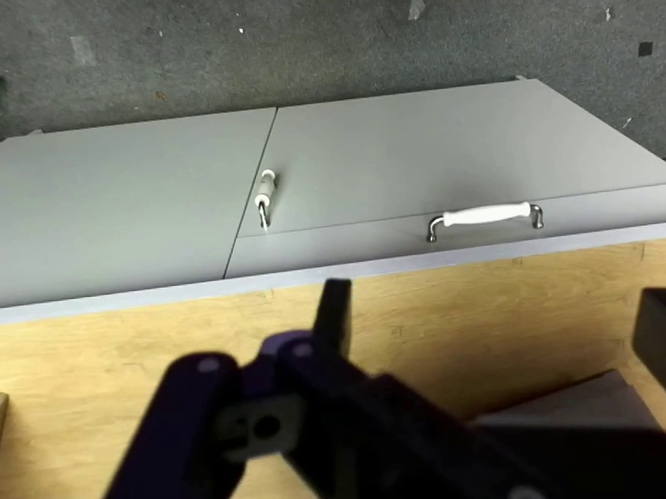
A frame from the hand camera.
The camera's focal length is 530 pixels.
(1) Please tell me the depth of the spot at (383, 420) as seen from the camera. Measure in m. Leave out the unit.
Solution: 0.086
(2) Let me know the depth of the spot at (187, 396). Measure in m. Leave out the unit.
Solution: 0.101
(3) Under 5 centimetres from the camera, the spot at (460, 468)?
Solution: no
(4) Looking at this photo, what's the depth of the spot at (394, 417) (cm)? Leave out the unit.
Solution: 8.6
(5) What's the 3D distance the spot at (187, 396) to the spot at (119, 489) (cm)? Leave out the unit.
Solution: 2.2
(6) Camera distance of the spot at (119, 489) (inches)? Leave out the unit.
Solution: 3.2
